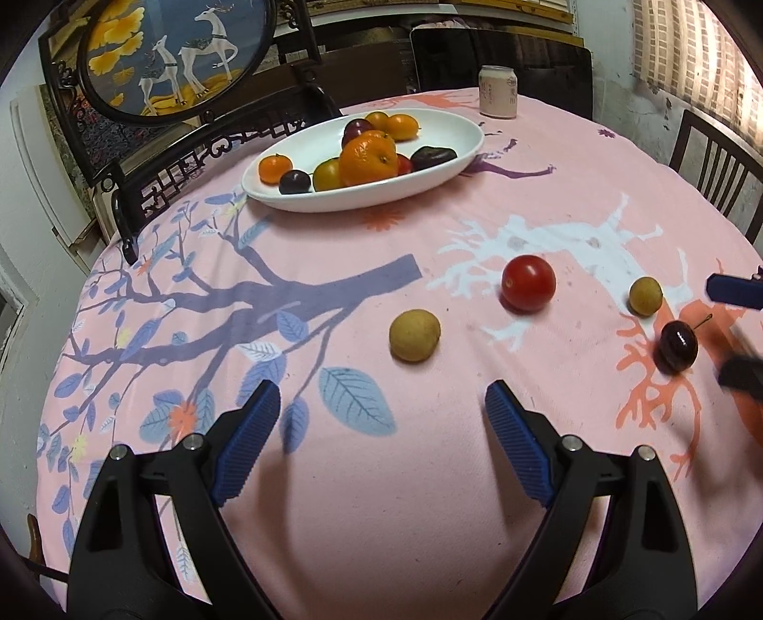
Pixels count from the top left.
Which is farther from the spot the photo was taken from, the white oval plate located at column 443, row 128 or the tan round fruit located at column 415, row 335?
The white oval plate.
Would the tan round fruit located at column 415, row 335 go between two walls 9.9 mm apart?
No.
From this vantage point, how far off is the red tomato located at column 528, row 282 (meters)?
About 0.136 m.
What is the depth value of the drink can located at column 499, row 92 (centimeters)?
About 34.5 cm.
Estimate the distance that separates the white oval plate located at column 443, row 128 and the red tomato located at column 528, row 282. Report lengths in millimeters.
About 264 mm.
